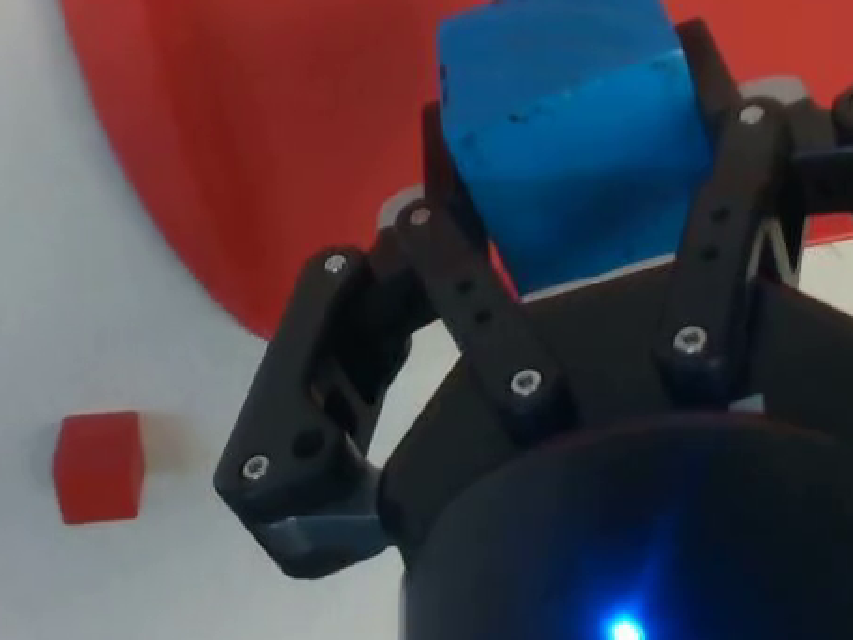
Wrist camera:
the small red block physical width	1.3 in
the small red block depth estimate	17.0 in
